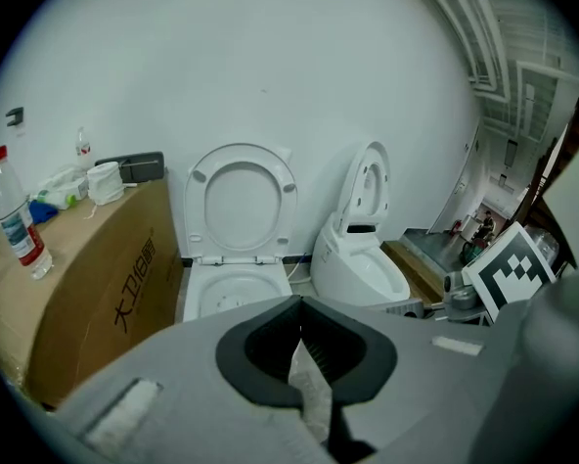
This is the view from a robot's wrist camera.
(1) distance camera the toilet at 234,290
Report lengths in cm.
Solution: Roughly 56.5 centimetres
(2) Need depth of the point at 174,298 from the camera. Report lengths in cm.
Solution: Roughly 65.8 centimetres
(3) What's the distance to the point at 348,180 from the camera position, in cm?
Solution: Roughly 69.8 centimetres
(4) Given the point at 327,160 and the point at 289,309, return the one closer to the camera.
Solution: The point at 289,309
